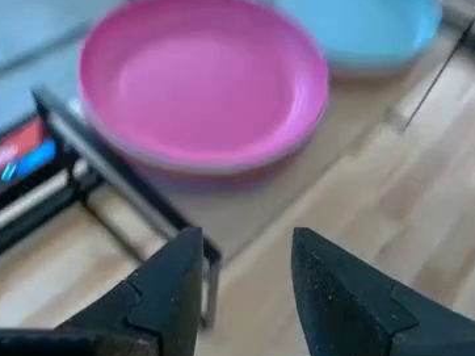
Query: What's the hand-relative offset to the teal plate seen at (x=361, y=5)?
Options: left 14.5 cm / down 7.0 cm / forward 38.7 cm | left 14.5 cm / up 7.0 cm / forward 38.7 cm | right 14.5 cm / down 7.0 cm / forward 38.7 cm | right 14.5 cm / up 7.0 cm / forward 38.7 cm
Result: right 14.5 cm / up 7.0 cm / forward 38.7 cm
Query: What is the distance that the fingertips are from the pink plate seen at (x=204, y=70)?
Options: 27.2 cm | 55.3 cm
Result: 27.2 cm
